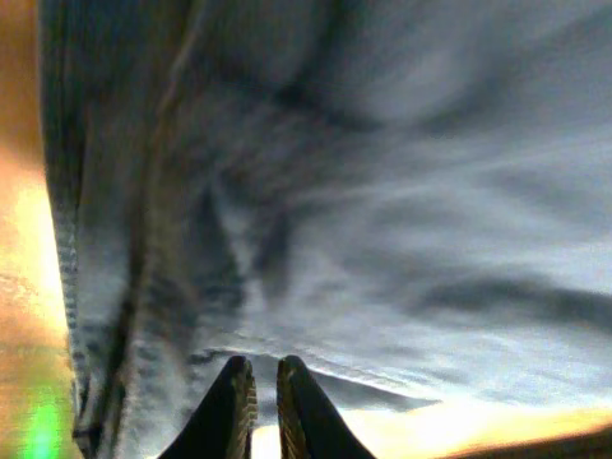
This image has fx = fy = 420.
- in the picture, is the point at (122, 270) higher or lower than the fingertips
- higher
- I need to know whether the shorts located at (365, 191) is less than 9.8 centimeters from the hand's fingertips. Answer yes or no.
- yes
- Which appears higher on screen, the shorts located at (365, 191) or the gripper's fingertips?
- the shorts located at (365, 191)
